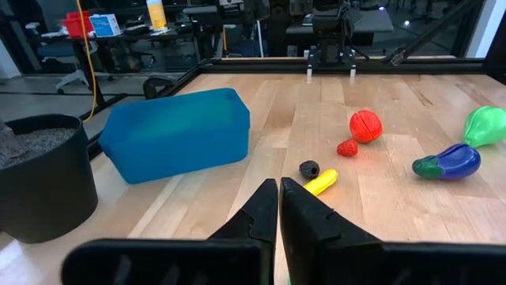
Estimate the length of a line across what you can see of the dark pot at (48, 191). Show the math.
Actual size ≈ 13.6 cm
Edge pixels: (49, 115), (49, 240)
Apparent size = 240 − 115 = 125 px
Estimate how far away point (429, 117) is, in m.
0.43
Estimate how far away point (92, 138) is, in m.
0.40
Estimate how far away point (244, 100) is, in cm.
53.7
